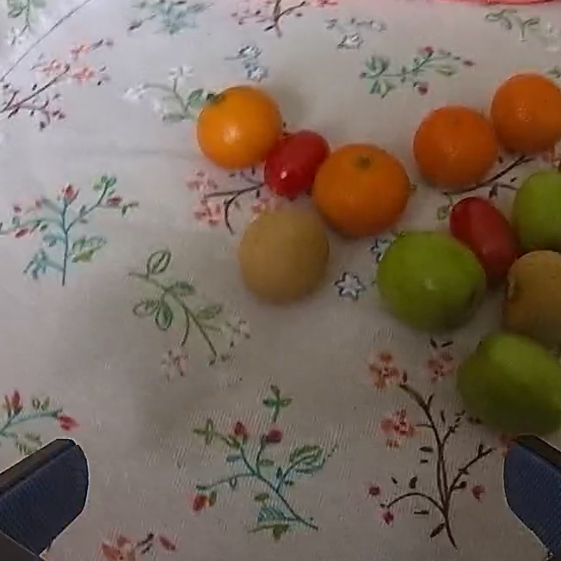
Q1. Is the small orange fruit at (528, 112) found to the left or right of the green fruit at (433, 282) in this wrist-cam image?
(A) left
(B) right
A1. (B)

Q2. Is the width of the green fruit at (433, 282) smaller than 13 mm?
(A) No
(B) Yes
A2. (A)

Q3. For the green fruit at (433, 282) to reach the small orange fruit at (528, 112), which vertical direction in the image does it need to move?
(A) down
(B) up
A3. (B)

